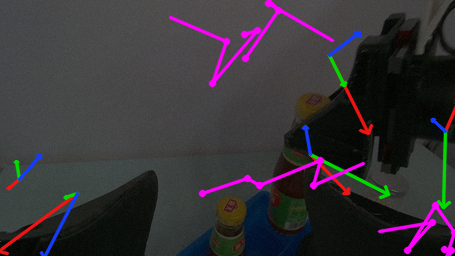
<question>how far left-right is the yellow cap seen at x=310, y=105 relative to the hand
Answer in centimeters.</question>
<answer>7.0 centimeters right.</answer>
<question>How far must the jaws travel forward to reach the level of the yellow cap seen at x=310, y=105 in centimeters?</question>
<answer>9.3 centimeters.</answer>
